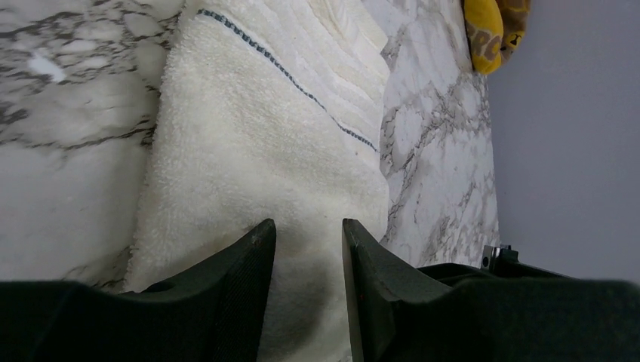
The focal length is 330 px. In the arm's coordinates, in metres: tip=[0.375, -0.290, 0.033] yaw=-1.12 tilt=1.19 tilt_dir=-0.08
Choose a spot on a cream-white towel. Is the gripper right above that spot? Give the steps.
Cream-white towel: at (272, 128)
Spot straight below the gripper: (287, 224)
Error right in the image ≈ -0.013 m
Error up in the image ≈ 0.044 m
Image right, in the arm's axes = (cos(yaw), sin(yaw)) = (cos(-1.12), sin(-1.12)) = (0.436, -0.900)
Image up, in the arm's axes = (-sin(yaw), cos(yaw)) = (0.900, 0.436)
Move = error right × image right + error up × image up = -0.013 × (0.436, -0.900) + 0.044 × (0.900, 0.436) = (0.034, 0.031) m
Goal = tip + move = (0.375, -0.290) + (0.034, 0.031) = (0.409, -0.259) m
Distance to move = √(0.034² + 0.031²) = 0.046 m
Lined up (within 0.02 m)? 0.046 ≥ 0.02, so no
